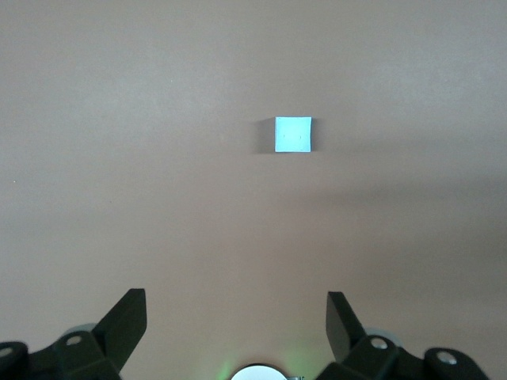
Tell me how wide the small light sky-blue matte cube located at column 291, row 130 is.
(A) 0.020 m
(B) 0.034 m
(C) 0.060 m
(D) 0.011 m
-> C
